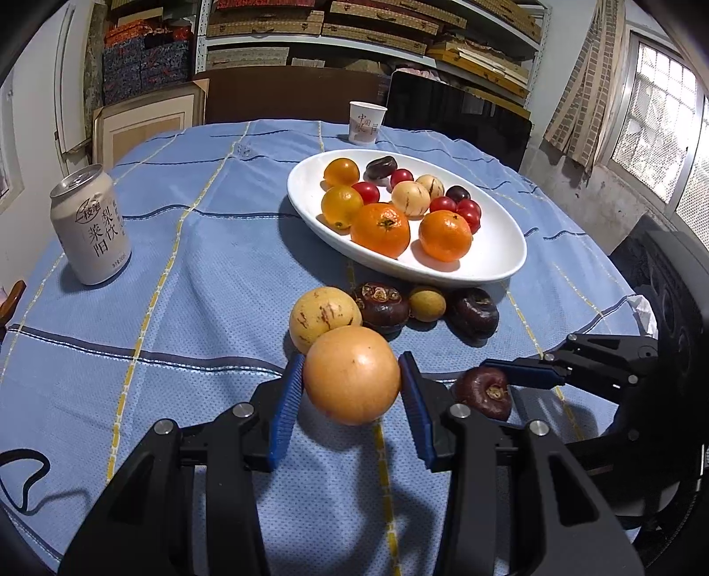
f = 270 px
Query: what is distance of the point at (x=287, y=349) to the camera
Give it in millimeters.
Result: The depth is 160 mm.
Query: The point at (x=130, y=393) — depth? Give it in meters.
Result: About 0.115 m.
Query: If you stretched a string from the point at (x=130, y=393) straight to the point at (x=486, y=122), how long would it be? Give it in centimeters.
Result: They're about 174.4 cm apart.
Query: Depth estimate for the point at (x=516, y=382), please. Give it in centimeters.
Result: About 14.7 cm.
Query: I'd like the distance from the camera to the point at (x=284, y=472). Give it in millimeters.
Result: The depth is 109 mm.
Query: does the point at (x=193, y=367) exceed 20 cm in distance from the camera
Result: No
